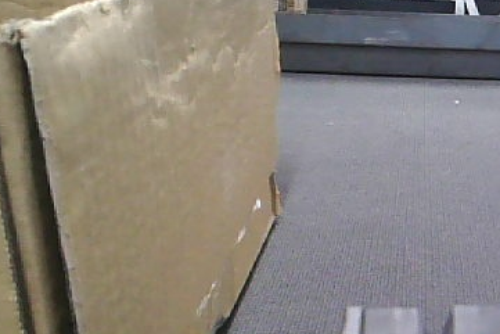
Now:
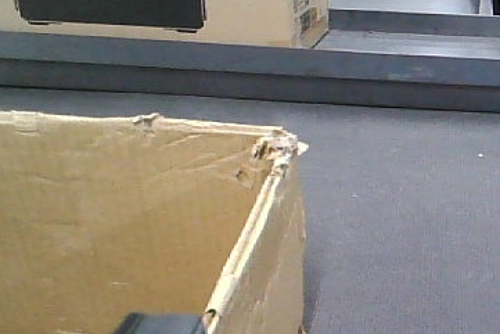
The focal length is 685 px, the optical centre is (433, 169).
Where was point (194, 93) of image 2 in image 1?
hidden
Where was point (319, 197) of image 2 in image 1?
[295, 126]
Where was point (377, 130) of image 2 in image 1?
[354, 87]
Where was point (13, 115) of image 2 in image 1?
out of view
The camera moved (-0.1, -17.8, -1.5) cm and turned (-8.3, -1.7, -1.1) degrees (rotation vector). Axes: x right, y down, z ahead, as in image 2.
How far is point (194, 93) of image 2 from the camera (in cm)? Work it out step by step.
Same point in image 1: hidden, so can't triangulate
Depth: about 89.3 cm
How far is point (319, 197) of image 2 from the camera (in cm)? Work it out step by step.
Same point in image 1: (295, 126)
Lens distortion: small
Without the rotation = (295, 126) rotated by (8.3, 1.7, 1.1) degrees = (315, 23)
Shift in y = 23 - 197 = -174 px
Pixels from centre = 23 - 169 = -146 px
Depth = (focal length * move down - pixels from centre * move ahead) / shift = (685 * (-17.8) - (-146) * (-1.5)) / (-174) = (-12193 - 219) / (-174) = -12412 / (-174) = 71.3 cm
